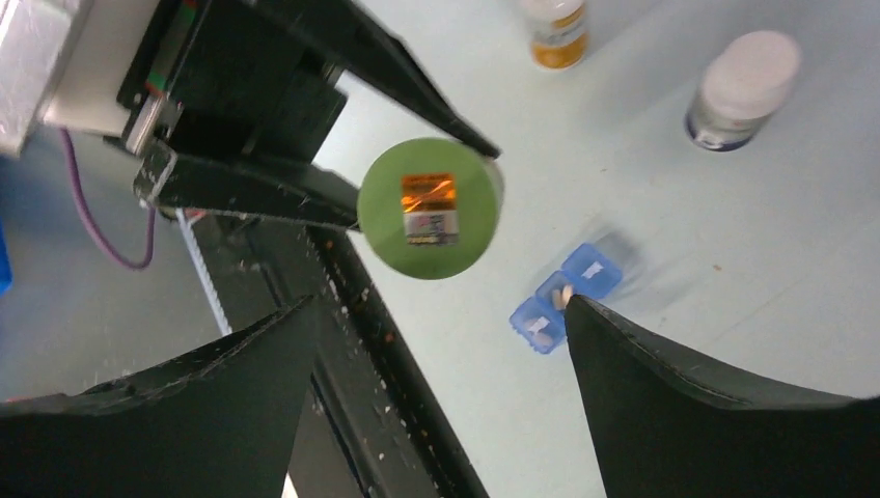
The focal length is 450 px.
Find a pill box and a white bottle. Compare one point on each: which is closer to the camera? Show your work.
Pill box: pixel (539, 327), depth ≈ 33.6 cm
White bottle: pixel (743, 92), depth ≈ 27.0 cm
Depths: 27.0 < 33.6
Closer: white bottle
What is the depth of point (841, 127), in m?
0.319
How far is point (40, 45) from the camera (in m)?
0.091
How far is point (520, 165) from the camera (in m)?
0.387
